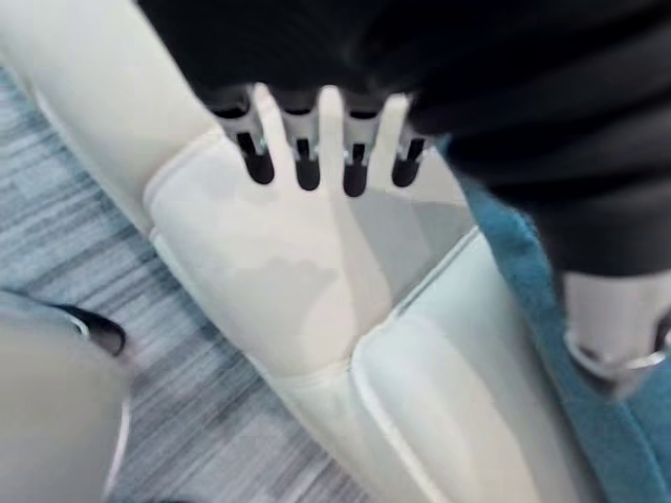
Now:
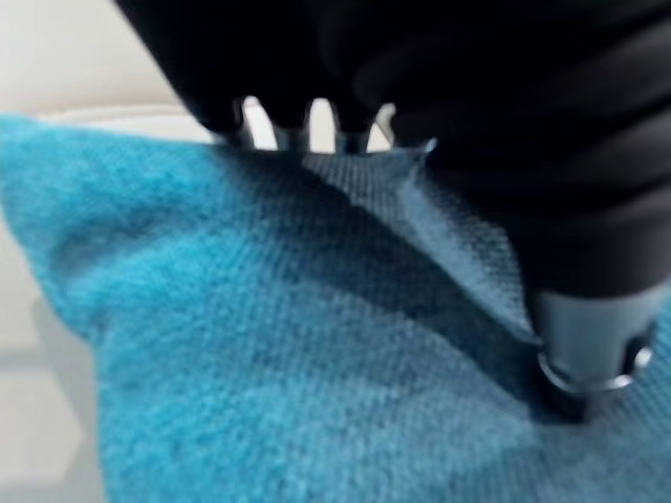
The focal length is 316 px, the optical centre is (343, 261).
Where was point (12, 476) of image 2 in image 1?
[354, 263]
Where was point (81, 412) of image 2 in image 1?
[372, 241]
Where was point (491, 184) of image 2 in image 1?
on the gripper
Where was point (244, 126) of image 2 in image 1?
on the gripper
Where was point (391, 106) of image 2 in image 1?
on the gripper
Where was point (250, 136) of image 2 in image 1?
on the gripper
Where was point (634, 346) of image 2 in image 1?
on the gripper
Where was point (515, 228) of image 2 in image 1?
on the gripper
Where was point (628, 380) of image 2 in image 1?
on the gripper
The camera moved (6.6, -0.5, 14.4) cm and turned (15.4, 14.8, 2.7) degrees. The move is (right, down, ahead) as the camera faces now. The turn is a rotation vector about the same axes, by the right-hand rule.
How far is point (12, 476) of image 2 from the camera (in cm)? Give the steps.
Match in image 1: (354, 263)
Lens distortion: too large to triangulate
Depth ≈ 11.6 cm
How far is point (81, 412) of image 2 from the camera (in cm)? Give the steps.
Match in image 1: (372, 241)
Lens distortion: small
With the camera's turn undone = (372, 241) rotated by (-15.4, -14.8, -2.7) degrees = (290, 328)
Shift in x = 290 - 81 = 209 px
Pixels from centre = 290 - 343 = -53 px
Depth = (focal length * move right - pixels from centre * move ahead) / shift = (316 * 6.6 - (-53) * 14.4) / 209 = (2085.6 - (-763.2)) / 209 = 2848.8 / 209 = 13.6 cm
